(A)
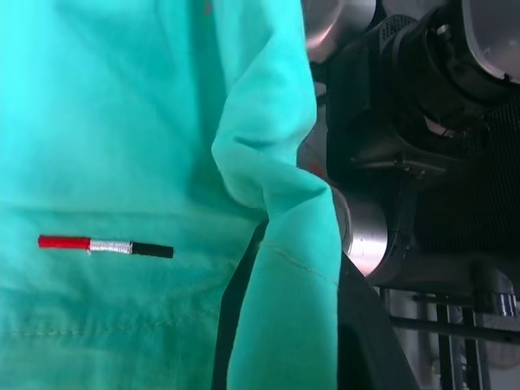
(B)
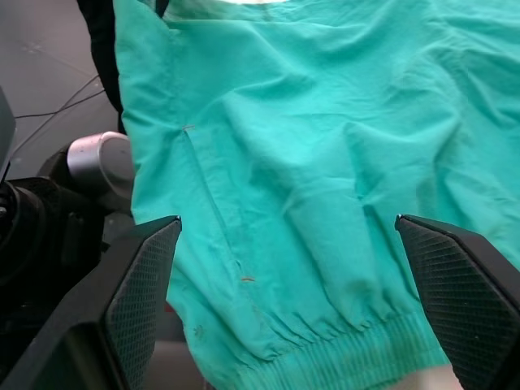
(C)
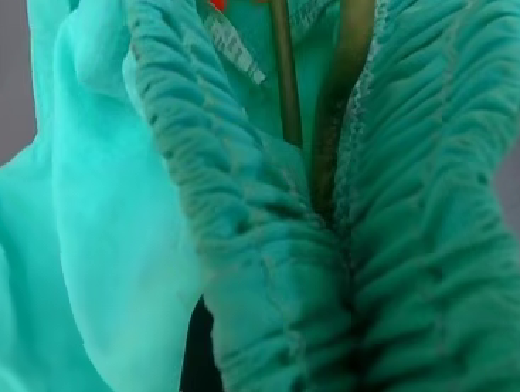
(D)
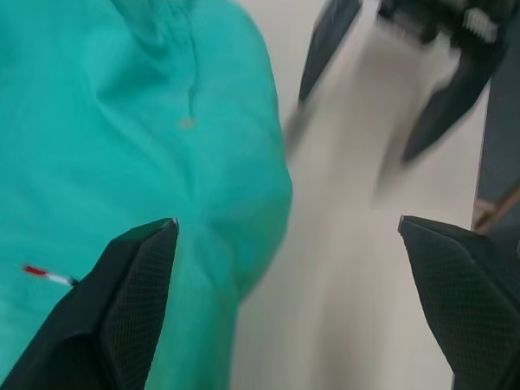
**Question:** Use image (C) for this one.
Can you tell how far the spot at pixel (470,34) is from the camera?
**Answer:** 0.074 metres.

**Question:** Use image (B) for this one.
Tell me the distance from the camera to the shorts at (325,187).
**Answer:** 0.167 metres.

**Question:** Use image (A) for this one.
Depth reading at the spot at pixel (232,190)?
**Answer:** 0.090 metres.

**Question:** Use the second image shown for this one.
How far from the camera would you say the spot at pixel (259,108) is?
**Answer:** 0.203 metres.

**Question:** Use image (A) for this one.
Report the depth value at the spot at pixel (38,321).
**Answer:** 0.090 metres.

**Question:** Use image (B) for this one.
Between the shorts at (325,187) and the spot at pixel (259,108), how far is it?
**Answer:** 0.071 metres.

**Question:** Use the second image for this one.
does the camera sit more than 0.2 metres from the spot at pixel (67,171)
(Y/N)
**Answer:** Y.

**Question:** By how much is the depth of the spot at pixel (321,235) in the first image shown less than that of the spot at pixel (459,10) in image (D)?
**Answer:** 0.102 metres.

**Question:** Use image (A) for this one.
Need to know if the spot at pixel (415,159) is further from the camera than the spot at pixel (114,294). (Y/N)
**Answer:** Y.

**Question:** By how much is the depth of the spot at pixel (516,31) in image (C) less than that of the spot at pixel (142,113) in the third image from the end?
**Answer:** 0.129 metres.

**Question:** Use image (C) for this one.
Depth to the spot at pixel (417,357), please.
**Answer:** 0.068 metres.

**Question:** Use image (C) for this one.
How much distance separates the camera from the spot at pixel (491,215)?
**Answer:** 0.067 metres.

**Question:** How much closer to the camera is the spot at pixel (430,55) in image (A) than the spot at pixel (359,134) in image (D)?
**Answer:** 0.046 metres.

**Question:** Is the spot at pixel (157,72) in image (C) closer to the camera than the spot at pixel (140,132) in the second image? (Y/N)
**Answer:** Y.

